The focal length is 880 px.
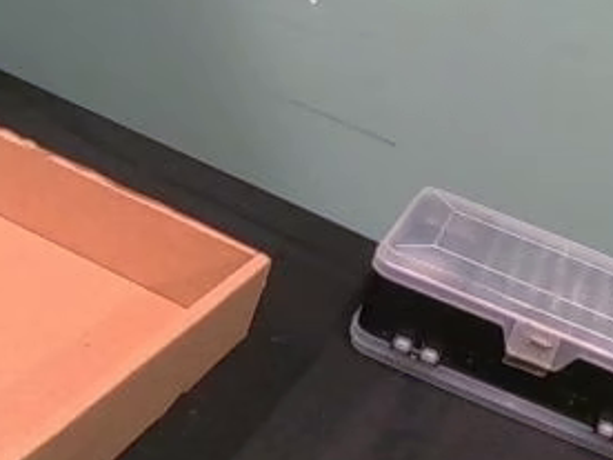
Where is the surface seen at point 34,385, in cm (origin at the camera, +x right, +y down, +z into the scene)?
(-9.5, 5.5, 31.7)

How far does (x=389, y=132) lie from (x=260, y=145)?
12.8 centimetres

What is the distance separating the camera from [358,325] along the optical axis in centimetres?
38.5

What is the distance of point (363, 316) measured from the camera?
383 millimetres

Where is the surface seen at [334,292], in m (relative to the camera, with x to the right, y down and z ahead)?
(0.014, 0.030, 0.430)

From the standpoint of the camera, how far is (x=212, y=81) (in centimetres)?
81.5

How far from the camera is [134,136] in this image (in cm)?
51.5

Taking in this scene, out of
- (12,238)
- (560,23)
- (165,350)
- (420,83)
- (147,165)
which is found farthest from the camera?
(420,83)

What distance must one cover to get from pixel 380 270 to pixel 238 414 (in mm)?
85

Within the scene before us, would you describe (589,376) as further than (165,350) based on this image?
Yes

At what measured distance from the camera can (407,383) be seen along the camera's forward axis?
0.38m

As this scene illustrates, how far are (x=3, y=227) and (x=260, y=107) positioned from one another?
1.407ft

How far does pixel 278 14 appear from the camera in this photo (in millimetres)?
763

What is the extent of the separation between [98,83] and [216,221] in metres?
0.46

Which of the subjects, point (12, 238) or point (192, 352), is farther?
point (12, 238)

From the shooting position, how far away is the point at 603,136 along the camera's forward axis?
680 mm

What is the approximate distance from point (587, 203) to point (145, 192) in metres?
0.40

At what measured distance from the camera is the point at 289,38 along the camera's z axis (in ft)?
2.52

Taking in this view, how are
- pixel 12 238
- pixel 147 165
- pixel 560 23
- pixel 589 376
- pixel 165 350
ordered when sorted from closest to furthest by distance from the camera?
1. pixel 165 350
2. pixel 589 376
3. pixel 12 238
4. pixel 147 165
5. pixel 560 23

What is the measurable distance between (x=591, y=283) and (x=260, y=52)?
0.46 m

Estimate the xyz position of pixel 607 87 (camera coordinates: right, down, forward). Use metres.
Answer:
(0.236, -0.111, 0.666)

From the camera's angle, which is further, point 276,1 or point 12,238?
point 276,1

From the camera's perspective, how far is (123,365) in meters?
0.28
